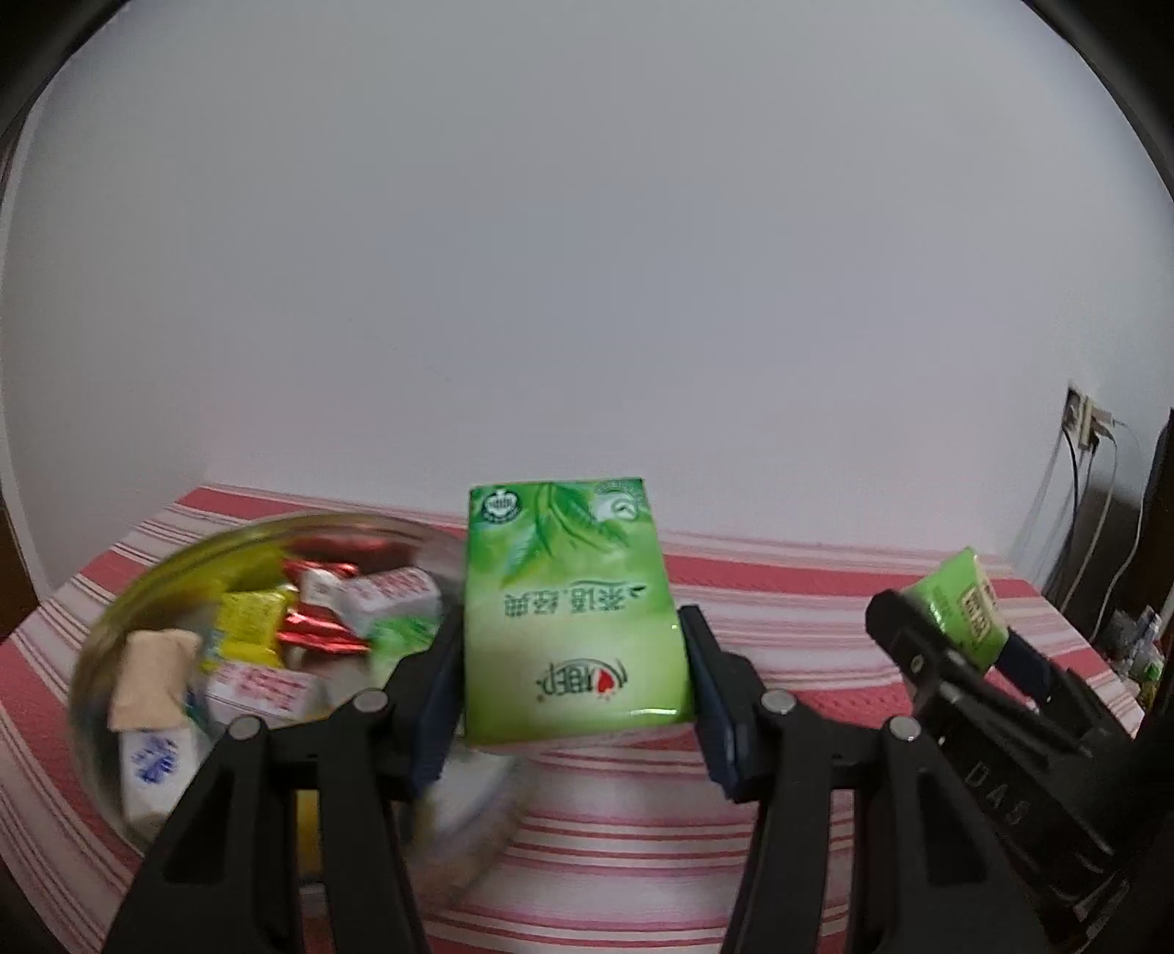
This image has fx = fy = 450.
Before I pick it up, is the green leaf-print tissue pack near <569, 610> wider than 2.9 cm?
Yes

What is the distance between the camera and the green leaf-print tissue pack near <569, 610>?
10.1 cm

